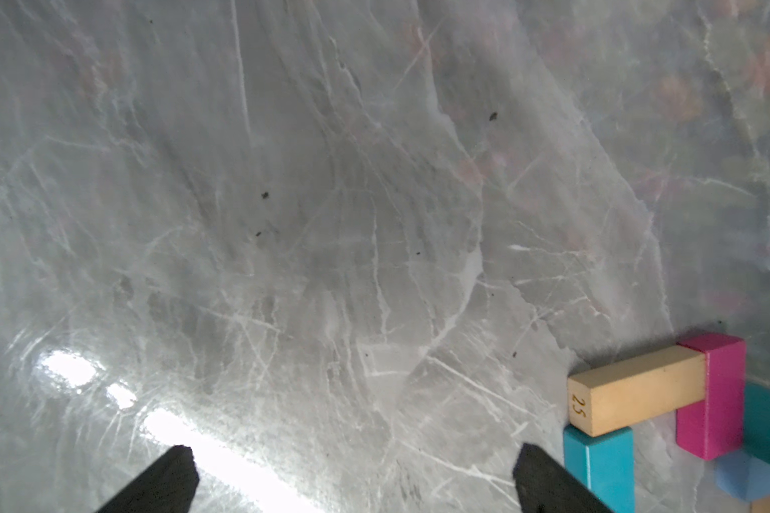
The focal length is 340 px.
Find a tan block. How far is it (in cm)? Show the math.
Location: (642, 387)
Endpoints: (569, 410), (705, 370)
Size in pixels = sqrt((705 - 569)**2 + (410 - 370)**2) = 142 px
Actual size ~ 7.8 cm
Distance = focal length * actual size / size in pixels = 340 * 7.8 / 142 = 18.7 cm
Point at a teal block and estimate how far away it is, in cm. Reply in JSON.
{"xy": [599, 458], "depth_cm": 16.8}
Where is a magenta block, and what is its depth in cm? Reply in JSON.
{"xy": [712, 418], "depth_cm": 18.4}
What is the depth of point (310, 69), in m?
0.13
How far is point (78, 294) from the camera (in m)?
0.12
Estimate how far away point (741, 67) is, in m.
0.18
